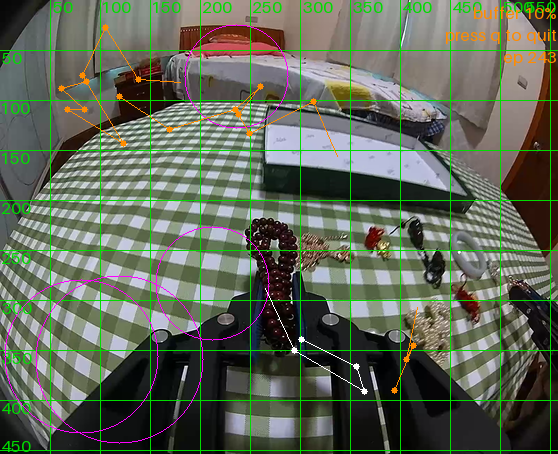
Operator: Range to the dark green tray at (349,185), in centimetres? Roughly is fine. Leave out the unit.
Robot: 22
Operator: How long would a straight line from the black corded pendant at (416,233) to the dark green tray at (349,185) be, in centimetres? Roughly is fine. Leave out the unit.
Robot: 9
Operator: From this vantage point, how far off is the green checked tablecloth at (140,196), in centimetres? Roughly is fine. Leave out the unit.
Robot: 20
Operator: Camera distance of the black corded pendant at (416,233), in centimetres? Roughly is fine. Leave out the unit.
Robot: 20
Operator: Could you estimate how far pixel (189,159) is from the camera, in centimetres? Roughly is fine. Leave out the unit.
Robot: 26
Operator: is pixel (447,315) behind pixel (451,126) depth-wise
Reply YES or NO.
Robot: NO
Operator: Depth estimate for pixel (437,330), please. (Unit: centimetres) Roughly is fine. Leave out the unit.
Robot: 12
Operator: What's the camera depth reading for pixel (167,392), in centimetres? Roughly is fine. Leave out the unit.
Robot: 4
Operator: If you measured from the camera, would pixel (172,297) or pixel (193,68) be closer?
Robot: pixel (172,297)
